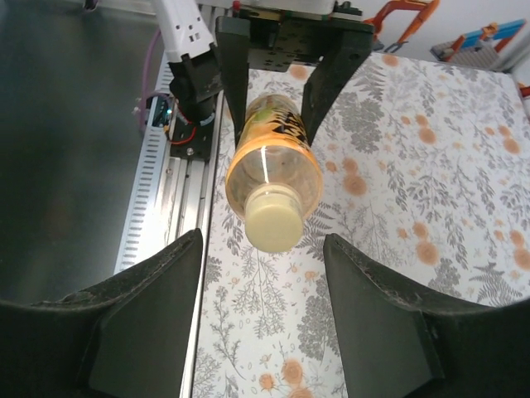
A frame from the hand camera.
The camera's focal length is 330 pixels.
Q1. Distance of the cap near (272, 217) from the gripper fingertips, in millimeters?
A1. I estimate 16 mm.

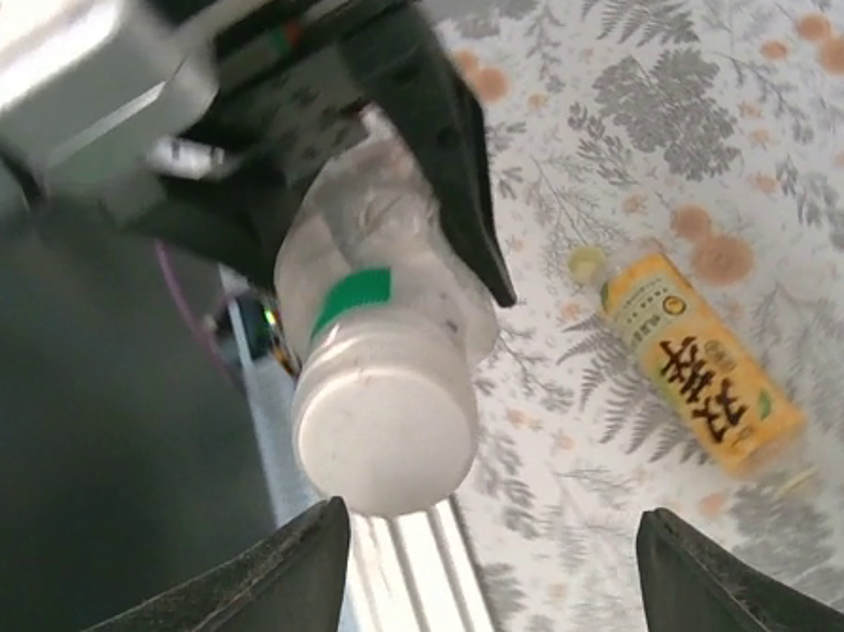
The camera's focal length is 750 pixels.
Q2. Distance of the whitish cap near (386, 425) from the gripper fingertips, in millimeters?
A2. I estimate 29 mm.

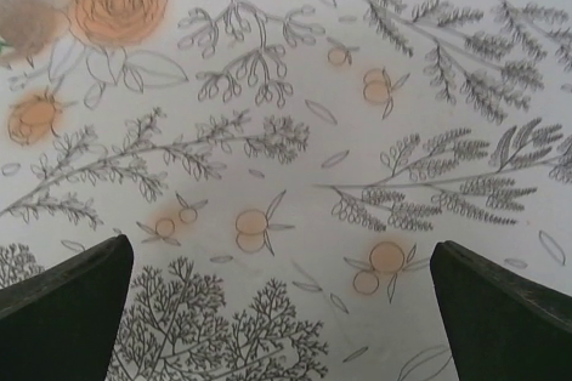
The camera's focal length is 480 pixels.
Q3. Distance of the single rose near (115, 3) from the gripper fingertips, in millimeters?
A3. I estimate 121 mm.

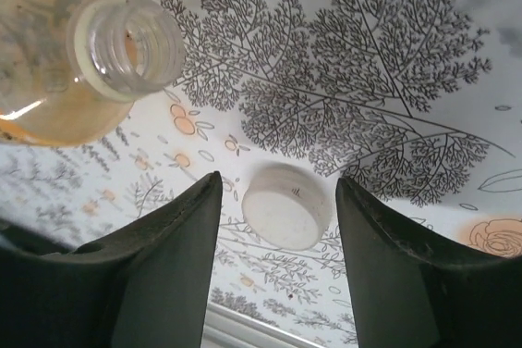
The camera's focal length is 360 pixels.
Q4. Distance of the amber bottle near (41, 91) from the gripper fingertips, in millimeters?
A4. I estimate 89 mm.

